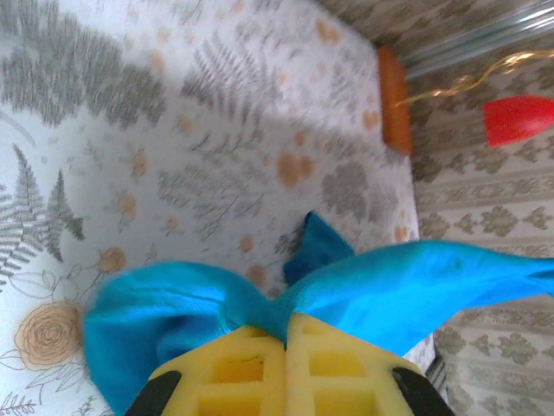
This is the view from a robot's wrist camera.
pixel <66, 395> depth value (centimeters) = 21.5
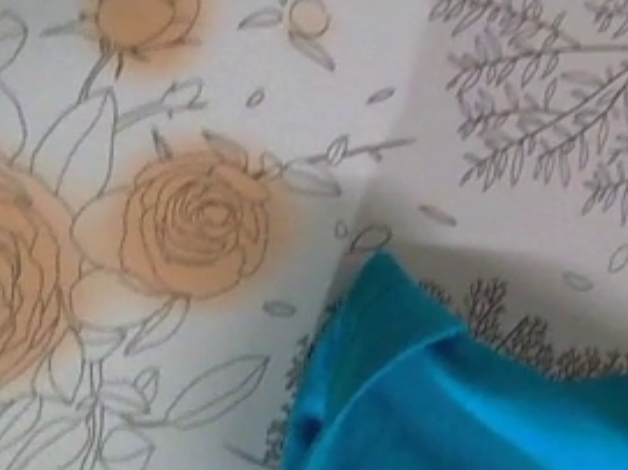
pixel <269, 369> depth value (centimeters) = 17.1
